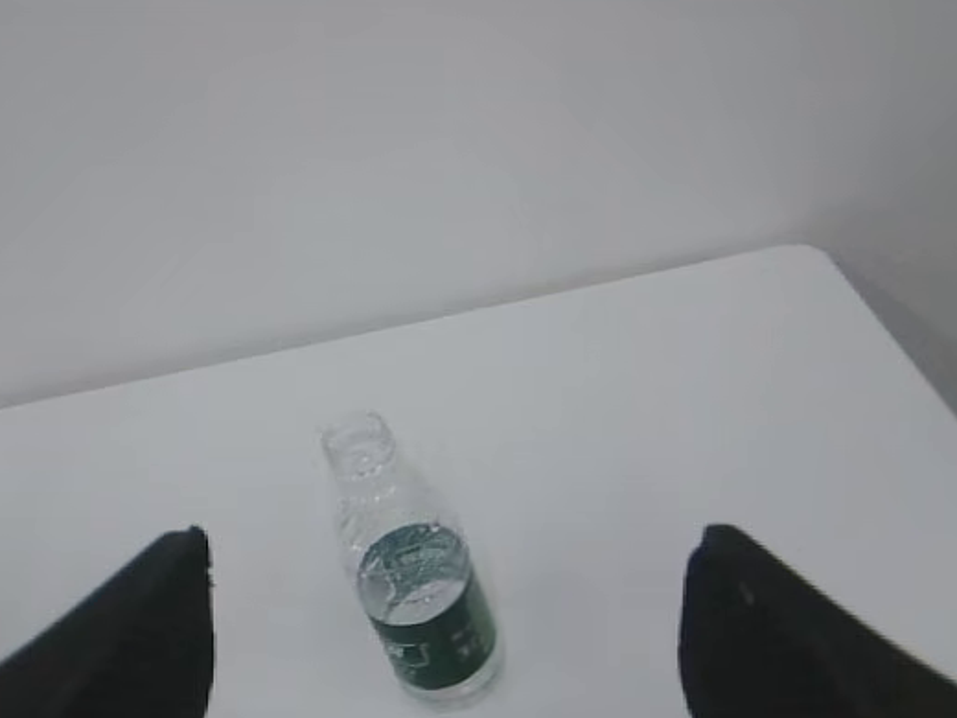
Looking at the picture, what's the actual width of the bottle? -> 54 mm or so.
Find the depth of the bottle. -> It's 409 mm away.
